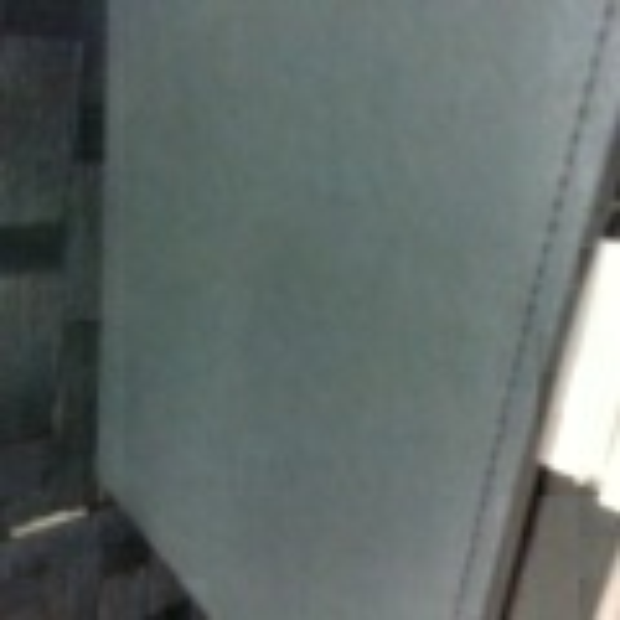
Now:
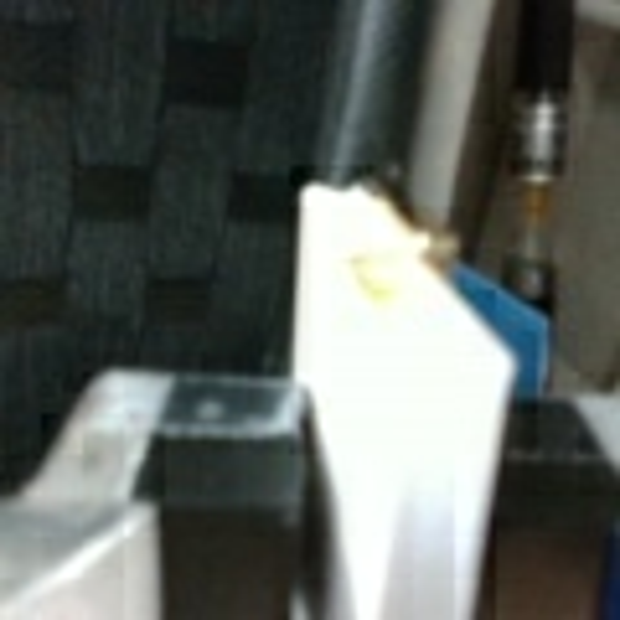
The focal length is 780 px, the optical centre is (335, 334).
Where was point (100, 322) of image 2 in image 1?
out of view
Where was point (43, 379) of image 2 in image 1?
out of view
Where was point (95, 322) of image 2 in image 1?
out of view
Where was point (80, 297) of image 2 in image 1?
out of view
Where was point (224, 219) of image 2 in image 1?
out of view
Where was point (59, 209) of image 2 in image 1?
out of view
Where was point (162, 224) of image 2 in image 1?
out of view
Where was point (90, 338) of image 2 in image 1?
out of view
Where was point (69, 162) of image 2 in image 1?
out of view
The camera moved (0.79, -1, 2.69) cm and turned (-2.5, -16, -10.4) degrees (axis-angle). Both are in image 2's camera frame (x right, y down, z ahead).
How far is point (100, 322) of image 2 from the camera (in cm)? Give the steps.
Match in image 1: out of view, so can't triangulate
Depth ≈ 41.1 cm
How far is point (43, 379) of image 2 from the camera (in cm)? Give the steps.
Match in image 1: out of view, so can't triangulate
Depth ≈ 42.3 cm
